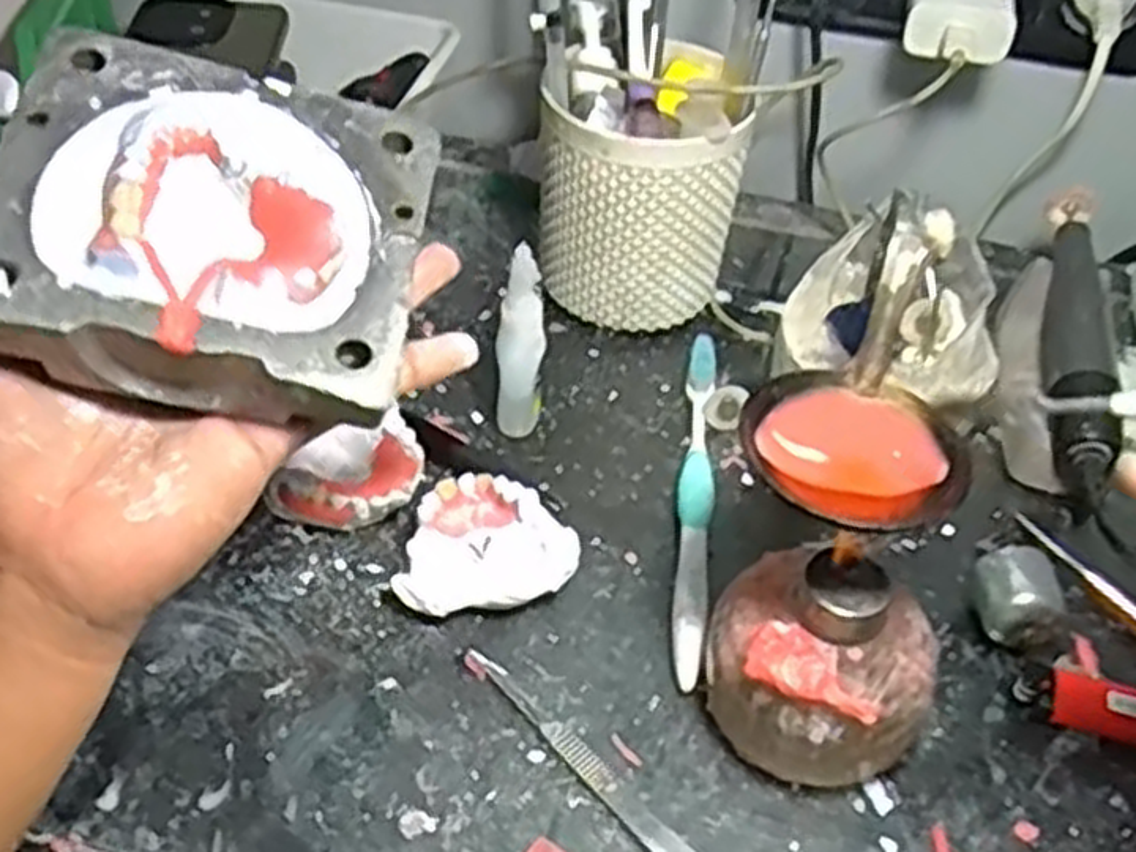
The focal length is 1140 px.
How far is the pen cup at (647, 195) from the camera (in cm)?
55.3
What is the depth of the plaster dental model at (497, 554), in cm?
44.3
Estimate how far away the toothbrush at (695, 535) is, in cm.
47.6
